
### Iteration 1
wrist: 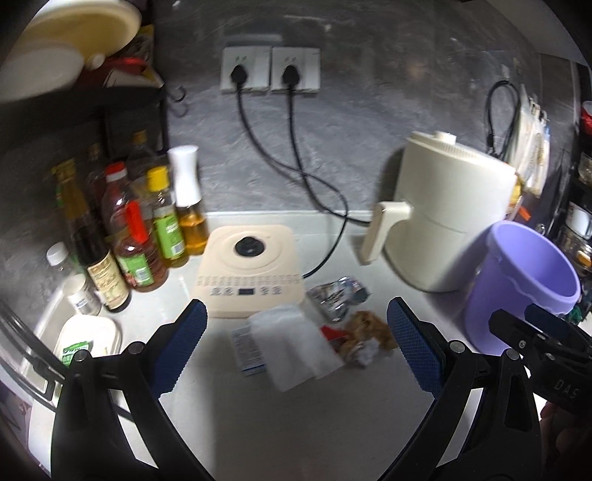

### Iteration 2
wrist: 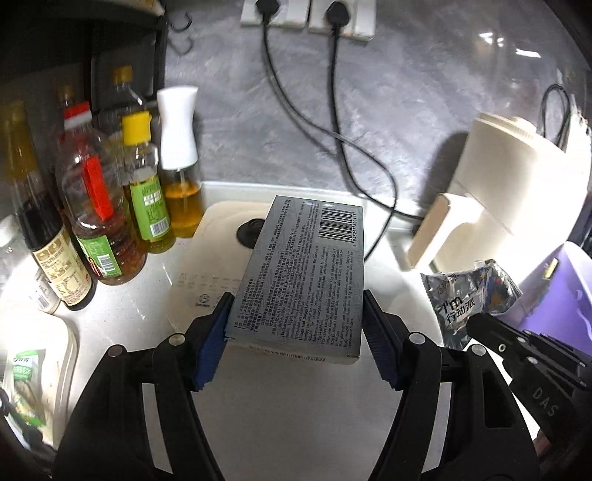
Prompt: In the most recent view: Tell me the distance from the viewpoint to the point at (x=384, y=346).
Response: 0.075 meters from the camera.


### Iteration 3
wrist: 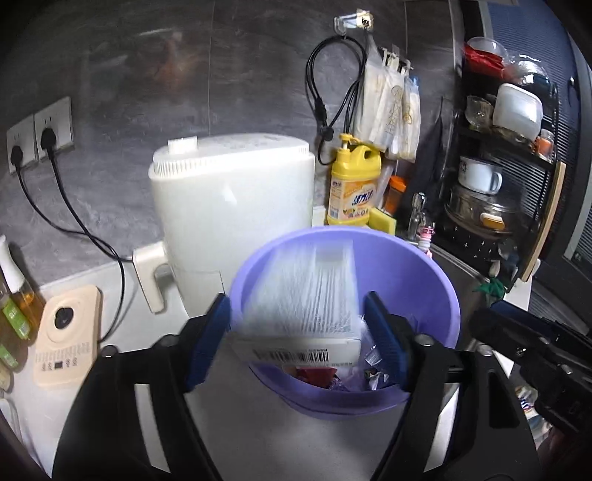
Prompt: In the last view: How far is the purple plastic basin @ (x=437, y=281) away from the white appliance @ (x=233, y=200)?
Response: About 0.206 meters apart.

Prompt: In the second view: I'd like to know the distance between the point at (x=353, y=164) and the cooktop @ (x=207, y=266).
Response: Somewhere around 0.260 meters.

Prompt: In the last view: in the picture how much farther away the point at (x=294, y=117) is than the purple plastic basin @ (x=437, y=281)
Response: About 0.255 meters.

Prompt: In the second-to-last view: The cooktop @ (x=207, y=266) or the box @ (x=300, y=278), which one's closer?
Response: The box sits closer.

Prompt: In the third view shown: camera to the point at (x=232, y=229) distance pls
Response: The camera is 0.218 meters from the point at (x=232, y=229).

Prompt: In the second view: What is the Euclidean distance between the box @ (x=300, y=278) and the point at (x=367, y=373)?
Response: Just about 0.150 meters.

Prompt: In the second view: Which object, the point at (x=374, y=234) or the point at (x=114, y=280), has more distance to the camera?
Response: The farther one is the point at (x=374, y=234).

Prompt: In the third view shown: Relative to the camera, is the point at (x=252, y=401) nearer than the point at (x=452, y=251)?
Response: yes

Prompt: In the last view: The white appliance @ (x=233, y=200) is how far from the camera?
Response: That's 0.206 meters.

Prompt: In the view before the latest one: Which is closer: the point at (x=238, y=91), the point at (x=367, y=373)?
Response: The point at (x=367, y=373) is nearer.

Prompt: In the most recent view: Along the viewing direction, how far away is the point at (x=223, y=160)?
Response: Close to 0.188 meters.

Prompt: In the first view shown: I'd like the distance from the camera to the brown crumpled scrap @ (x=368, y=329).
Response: Its depth is about 0.274 meters.

